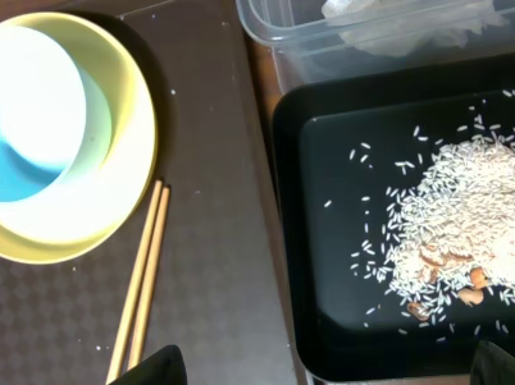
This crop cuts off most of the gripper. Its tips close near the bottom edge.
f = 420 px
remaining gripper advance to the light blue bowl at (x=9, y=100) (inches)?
10.1in
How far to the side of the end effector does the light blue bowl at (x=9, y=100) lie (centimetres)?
Left by 24.1cm
